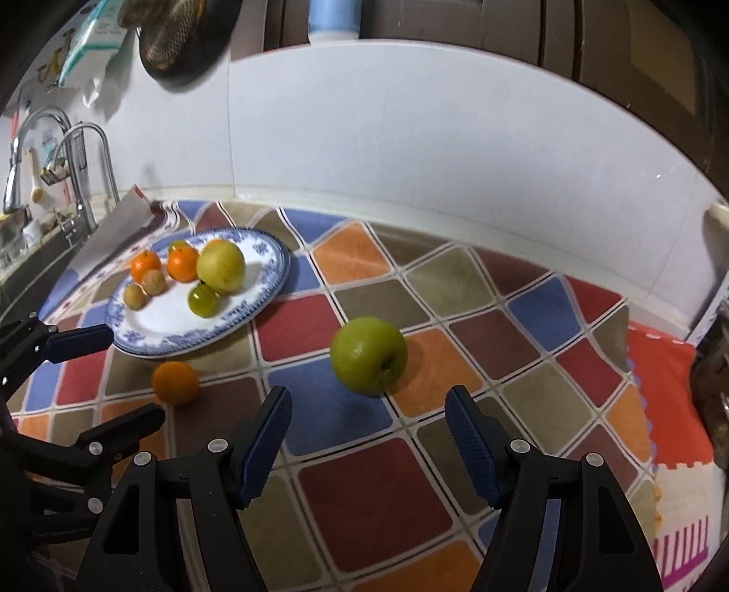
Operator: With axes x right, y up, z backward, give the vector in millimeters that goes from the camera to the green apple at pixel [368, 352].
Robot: [0, -23, -161]
